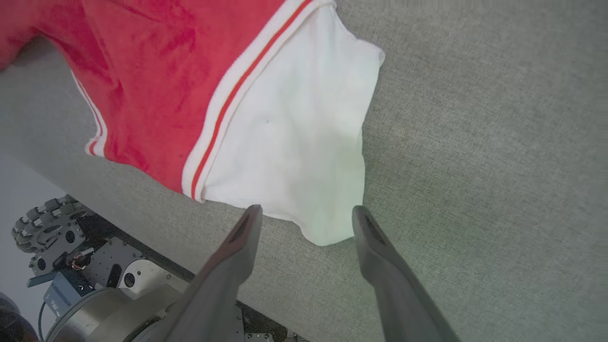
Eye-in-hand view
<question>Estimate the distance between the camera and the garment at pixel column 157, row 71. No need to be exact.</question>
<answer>Approx. 0.16m</answer>
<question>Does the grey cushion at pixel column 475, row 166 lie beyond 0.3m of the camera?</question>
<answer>Nope</answer>
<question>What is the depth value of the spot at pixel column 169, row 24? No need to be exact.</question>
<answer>Approx. 0.16m</answer>
